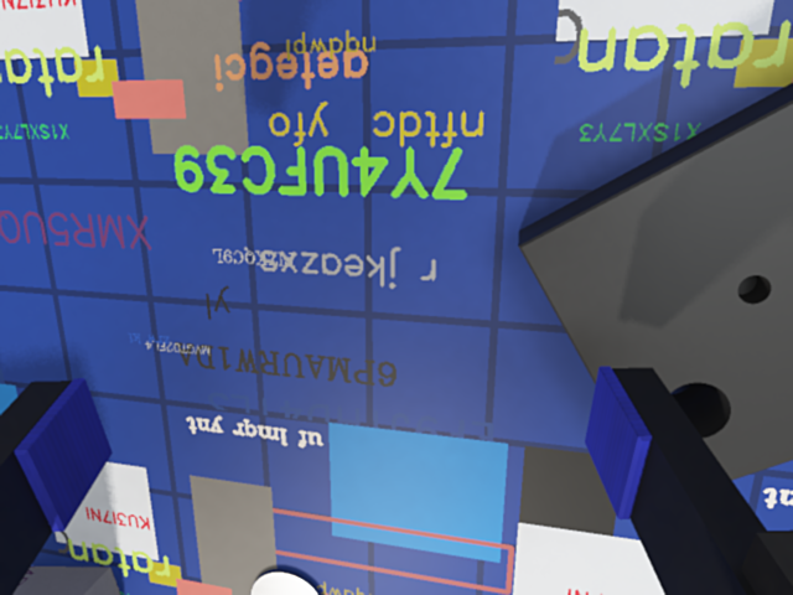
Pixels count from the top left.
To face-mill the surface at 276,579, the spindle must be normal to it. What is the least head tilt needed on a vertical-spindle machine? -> 2°
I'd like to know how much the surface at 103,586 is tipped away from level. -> 90°
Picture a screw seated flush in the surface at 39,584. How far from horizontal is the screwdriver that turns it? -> 0°
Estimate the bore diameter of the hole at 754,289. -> 0.6 cm
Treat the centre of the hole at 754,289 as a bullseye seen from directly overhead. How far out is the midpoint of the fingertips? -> 7.5 cm
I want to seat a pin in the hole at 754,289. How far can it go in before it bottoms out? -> 0.7 cm
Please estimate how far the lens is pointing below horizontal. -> 70°
